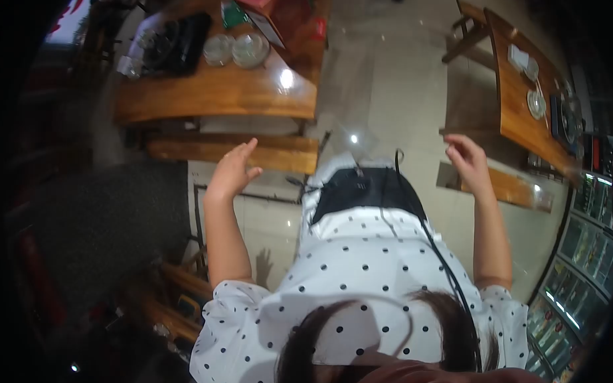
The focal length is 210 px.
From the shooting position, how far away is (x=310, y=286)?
0.20 meters

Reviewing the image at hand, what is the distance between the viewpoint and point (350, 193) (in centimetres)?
37.3

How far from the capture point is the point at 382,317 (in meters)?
0.16

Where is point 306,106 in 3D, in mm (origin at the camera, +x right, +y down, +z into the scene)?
(-3, -268, 605)

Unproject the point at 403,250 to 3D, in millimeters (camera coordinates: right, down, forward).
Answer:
(112, 68, 211)

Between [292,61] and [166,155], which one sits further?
[166,155]

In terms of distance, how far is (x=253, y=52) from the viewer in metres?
0.55

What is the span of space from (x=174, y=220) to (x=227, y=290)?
5.333 feet

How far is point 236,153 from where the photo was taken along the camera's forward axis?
1.316 feet

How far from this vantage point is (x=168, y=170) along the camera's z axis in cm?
129.0

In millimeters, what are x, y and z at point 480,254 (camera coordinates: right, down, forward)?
(338, 121, 274)

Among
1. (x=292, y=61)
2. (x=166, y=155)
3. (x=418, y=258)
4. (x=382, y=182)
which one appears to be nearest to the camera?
(x=418, y=258)

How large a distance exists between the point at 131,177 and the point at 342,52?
175.6cm

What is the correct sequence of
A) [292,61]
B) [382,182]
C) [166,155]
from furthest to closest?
1. [166,155]
2. [292,61]
3. [382,182]

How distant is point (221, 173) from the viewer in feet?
1.18

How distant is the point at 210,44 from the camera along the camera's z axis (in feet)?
1.82

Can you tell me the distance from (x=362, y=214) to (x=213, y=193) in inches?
10.54

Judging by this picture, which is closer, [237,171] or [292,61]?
[237,171]

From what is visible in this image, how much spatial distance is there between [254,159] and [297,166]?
0.721 feet

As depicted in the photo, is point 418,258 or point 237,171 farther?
point 237,171

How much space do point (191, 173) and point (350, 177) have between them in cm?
160.7

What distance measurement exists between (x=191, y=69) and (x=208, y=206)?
620 millimetres

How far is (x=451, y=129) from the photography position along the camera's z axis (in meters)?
1.15
